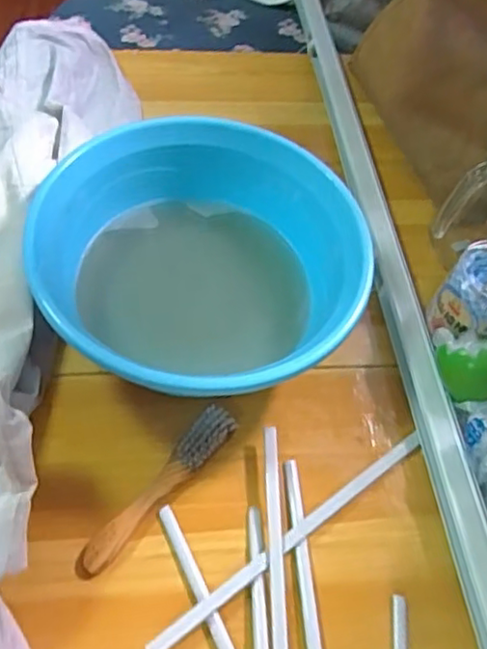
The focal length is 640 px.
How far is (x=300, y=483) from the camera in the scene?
66.7cm

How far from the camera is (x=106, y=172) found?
731 mm

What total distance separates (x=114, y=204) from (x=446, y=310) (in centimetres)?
39.8

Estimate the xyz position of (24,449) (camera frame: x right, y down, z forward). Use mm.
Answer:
(-182, 102, 535)

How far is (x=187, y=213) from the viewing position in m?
0.796

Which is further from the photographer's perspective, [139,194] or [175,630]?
[139,194]

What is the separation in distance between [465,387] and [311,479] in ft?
0.612

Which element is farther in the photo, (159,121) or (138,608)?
(159,121)

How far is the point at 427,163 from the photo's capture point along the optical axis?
0.882 m

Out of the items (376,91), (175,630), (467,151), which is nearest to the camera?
(175,630)

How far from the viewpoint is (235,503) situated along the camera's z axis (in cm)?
64.6

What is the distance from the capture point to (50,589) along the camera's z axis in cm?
58.4

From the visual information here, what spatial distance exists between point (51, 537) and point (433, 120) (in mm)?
691

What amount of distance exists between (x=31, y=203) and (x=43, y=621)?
1.317ft

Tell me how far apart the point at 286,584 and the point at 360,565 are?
0.075 metres

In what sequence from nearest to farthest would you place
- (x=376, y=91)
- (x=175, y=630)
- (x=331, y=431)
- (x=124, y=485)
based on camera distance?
1. (x=175, y=630)
2. (x=124, y=485)
3. (x=331, y=431)
4. (x=376, y=91)

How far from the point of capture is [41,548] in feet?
1.979

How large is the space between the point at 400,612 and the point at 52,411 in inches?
15.02

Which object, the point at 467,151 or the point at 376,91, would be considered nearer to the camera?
the point at 467,151

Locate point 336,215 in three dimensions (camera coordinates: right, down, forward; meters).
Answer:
(0.104, -0.124, 0.723)

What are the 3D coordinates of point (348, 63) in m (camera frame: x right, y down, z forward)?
(0.172, -0.427, 1.021)

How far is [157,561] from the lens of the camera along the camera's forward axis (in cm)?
61.1

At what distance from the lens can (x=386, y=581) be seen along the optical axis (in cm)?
63.6
